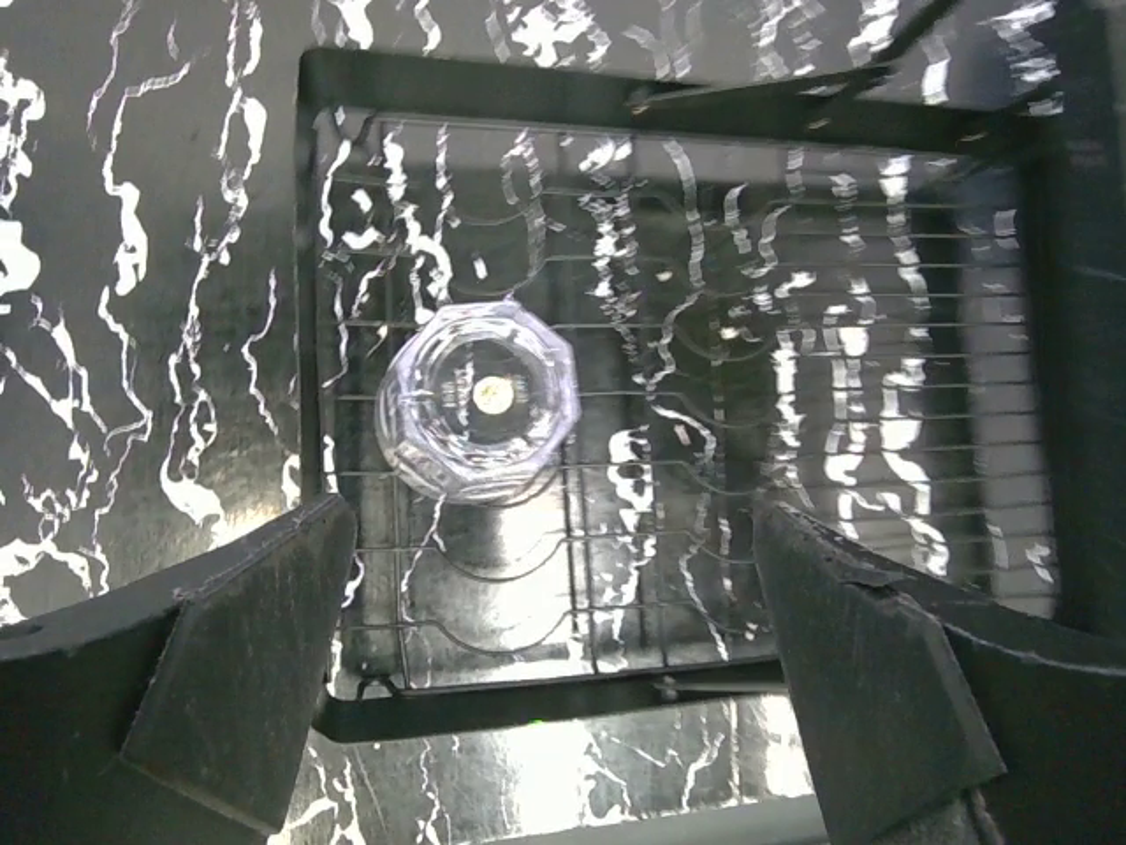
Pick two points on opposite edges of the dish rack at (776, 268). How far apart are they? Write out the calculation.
Real size: about 28.1 cm
Opposite edges: (658, 84), (704, 698)
Apparent size = sqrt((704 - 658)^2 + (698 - 84)^2) = 616 px
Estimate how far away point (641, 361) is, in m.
0.375
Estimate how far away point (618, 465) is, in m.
0.367
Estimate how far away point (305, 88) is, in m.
0.293
